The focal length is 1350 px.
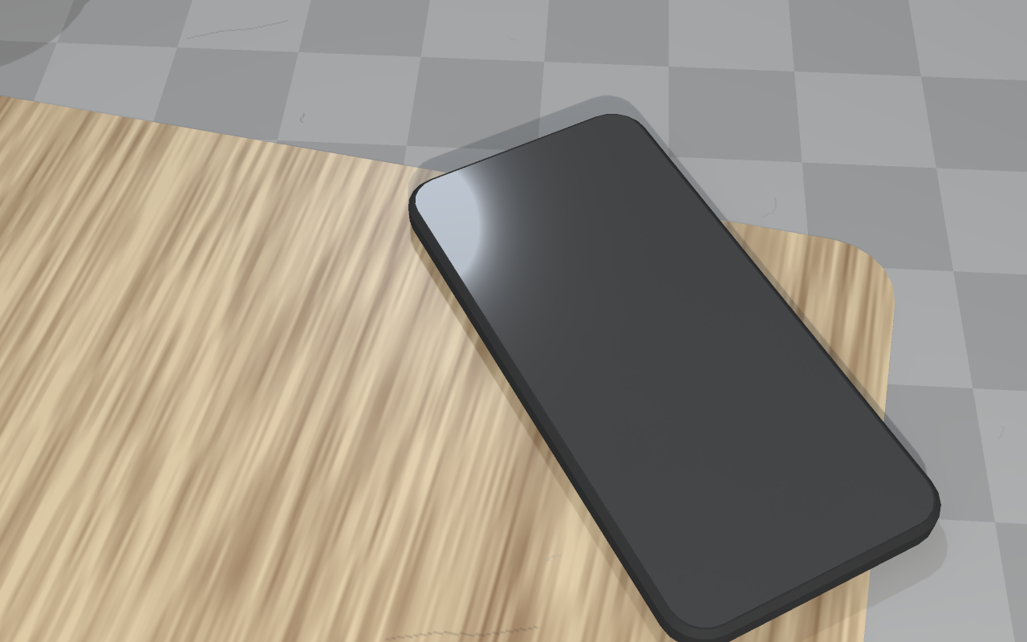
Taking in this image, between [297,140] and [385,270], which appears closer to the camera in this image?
[385,270]

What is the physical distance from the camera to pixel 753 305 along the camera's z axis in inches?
13.37

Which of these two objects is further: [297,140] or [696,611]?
[297,140]

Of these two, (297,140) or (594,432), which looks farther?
(297,140)

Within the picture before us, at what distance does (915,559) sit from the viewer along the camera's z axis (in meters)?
0.306

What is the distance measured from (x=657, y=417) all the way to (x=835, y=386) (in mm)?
44

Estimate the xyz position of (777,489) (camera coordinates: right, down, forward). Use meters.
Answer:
(0.060, 0.038, 0.308)

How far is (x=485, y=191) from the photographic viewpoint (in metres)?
0.364

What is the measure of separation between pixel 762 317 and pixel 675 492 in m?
0.056

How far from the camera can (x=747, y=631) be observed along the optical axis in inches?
11.55

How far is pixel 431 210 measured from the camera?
1.181ft

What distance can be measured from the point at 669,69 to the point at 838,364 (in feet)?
0.374

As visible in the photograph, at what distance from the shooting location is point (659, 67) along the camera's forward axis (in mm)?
405

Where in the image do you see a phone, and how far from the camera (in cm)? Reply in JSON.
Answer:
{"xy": [671, 379], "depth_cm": 32.6}

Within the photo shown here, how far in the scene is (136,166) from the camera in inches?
15.04

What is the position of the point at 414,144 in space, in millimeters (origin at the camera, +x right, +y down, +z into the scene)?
(-28, -51, 387)

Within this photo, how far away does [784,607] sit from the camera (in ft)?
0.962

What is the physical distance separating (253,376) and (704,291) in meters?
0.116
